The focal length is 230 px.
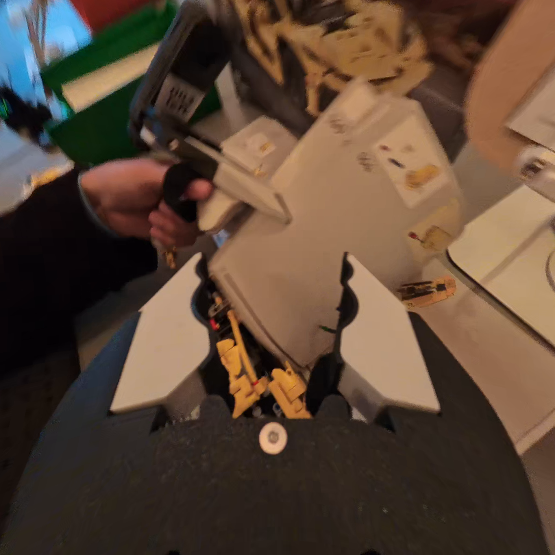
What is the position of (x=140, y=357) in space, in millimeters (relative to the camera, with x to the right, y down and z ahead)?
(-42, 24, 72)

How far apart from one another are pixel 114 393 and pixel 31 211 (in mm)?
274

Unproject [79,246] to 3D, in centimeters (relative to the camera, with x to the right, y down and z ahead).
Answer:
(-20.9, -3.2, 24.5)

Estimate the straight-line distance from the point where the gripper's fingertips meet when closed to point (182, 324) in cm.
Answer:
8.3

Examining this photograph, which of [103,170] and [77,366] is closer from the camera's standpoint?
[103,170]

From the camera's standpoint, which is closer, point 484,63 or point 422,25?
point 484,63

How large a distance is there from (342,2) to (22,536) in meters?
0.360

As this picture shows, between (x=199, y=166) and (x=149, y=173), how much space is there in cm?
6.0

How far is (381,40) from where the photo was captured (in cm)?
21.1

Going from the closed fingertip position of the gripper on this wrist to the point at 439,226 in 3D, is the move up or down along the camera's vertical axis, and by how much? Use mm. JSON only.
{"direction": "up", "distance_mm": 22}

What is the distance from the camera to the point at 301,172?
6.80 inches

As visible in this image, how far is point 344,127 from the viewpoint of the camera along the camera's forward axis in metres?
0.159

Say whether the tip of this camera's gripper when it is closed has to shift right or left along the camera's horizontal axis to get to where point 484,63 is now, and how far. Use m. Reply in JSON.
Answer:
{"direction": "right", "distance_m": 0.138}

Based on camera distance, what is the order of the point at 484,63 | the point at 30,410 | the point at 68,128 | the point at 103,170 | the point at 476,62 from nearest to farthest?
the point at 484,63 < the point at 476,62 < the point at 103,170 < the point at 30,410 < the point at 68,128

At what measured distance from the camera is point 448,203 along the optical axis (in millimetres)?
164

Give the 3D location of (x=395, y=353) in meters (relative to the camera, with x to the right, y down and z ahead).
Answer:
(0.037, 0.024, 0.072)

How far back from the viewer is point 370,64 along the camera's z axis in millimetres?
230

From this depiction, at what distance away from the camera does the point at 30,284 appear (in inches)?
9.67

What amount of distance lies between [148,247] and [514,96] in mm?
350

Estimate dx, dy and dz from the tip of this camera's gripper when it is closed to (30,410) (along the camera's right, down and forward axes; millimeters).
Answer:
(-285, 169, 116)

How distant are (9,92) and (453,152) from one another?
944mm

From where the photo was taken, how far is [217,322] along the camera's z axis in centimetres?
26.7

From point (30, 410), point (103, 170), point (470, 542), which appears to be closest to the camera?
point (470, 542)

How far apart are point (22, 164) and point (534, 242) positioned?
35.57 inches

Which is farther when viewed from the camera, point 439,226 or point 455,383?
point 439,226

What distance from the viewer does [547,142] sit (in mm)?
139

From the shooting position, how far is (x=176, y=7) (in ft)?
1.391
